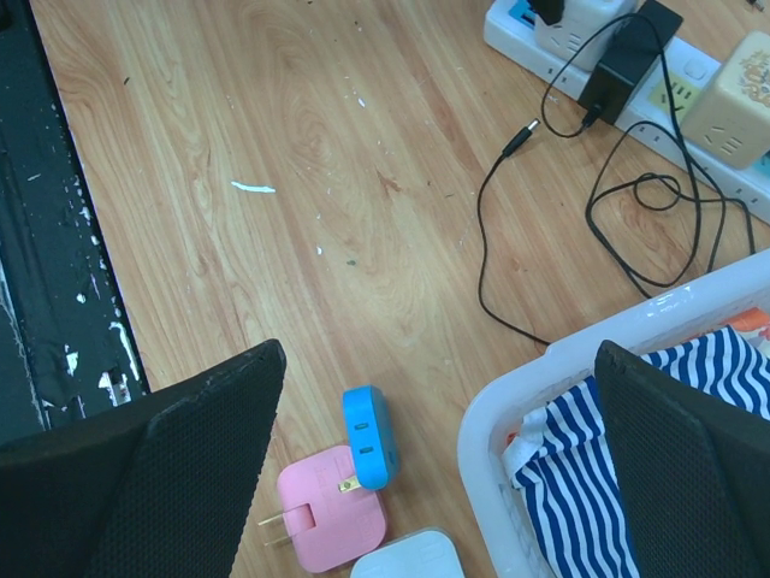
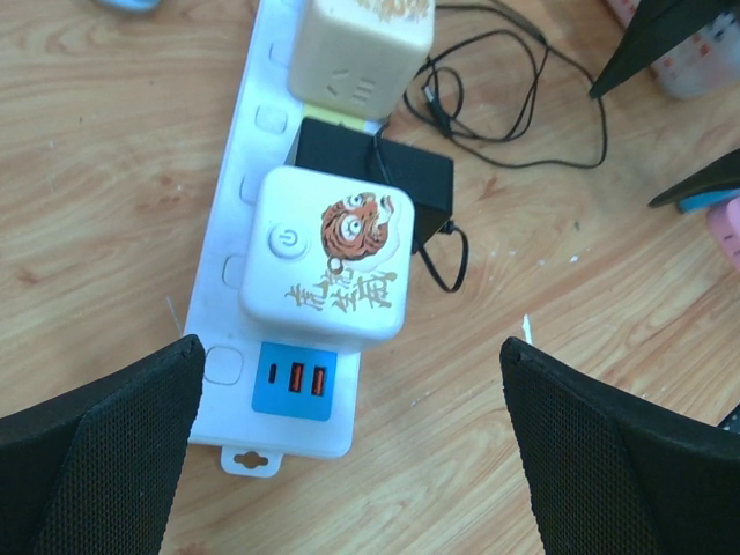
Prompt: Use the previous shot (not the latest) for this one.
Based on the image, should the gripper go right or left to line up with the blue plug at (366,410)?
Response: left

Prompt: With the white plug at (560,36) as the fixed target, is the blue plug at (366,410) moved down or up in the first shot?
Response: up

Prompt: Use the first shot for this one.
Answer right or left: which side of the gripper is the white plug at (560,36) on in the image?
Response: right

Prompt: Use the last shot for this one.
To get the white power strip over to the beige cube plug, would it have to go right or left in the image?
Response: right

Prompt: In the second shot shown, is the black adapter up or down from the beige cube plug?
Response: down

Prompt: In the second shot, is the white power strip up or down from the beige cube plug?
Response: down

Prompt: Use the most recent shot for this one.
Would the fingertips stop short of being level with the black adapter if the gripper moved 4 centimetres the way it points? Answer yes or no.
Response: yes

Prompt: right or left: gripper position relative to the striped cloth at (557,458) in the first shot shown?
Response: left

